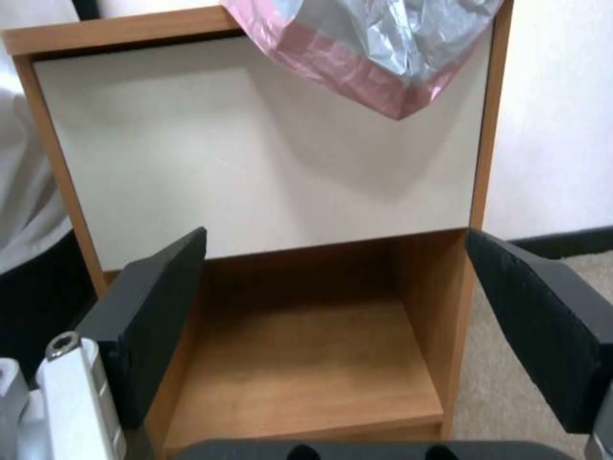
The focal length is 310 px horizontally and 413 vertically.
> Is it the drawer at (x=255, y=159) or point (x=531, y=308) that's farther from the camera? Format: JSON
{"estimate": "drawer at (x=255, y=159)"}
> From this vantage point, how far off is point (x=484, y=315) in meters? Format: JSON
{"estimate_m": 0.615}
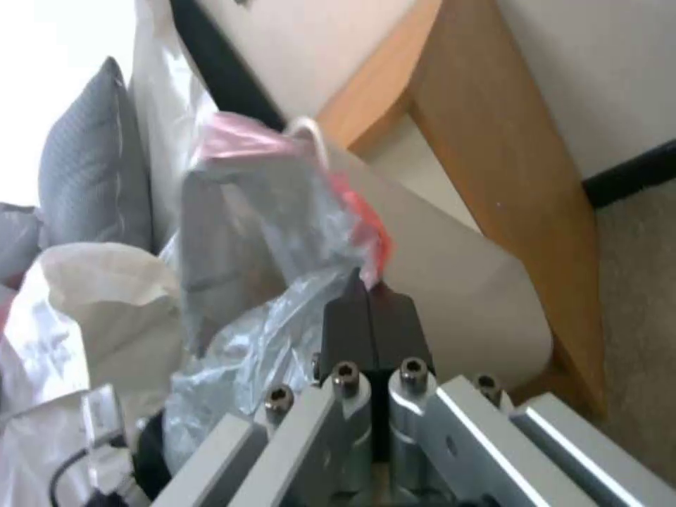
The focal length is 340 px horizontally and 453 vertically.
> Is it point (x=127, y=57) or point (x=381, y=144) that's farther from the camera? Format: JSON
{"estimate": "point (x=127, y=57)"}
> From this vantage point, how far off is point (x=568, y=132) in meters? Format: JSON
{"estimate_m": 0.612}
